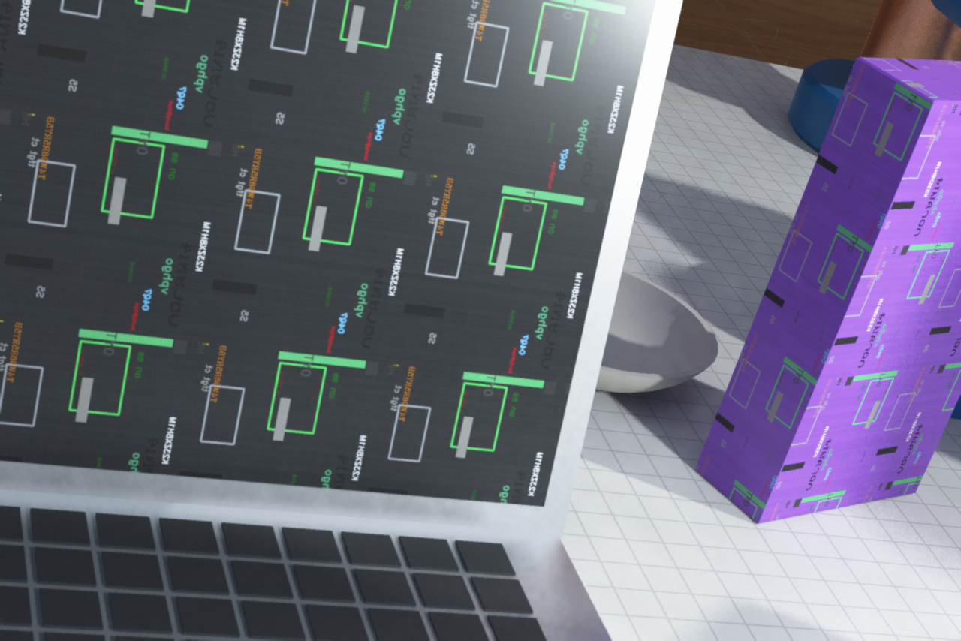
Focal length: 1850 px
| sensor-to-box at [855, 310] distance | 64.1 centimetres |
| sensor-to-surface at [225, 24] distance | 52.9 centimetres |
| viewer distance to the surface at [893, 64] | 63.1 centimetres |
| viewer distance to the surface at [308, 209] | 55.2 centimetres |
| closest to lens, the surface at [954, 35] or the surface at [201, 401] | the surface at [201, 401] |
| camera range to the surface at [826, 109] | 107.7 centimetres |
